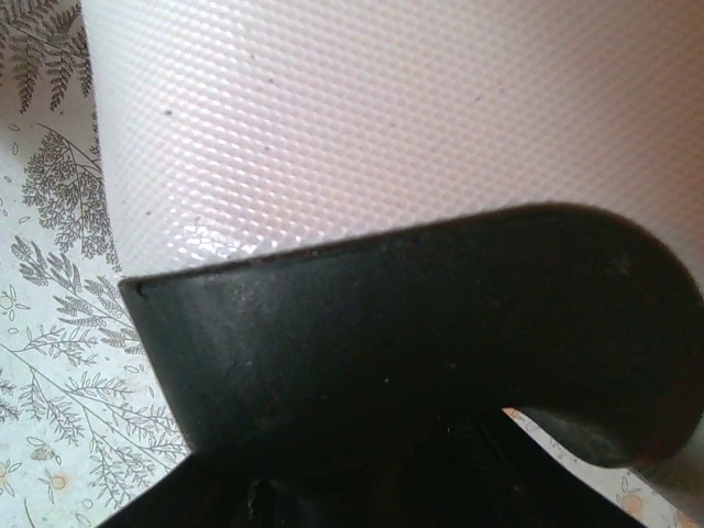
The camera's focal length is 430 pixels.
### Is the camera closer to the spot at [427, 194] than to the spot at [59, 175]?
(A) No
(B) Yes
B

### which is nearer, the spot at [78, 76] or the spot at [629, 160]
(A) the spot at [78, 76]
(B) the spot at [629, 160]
B

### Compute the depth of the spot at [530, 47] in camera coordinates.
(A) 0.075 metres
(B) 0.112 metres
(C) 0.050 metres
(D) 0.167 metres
C

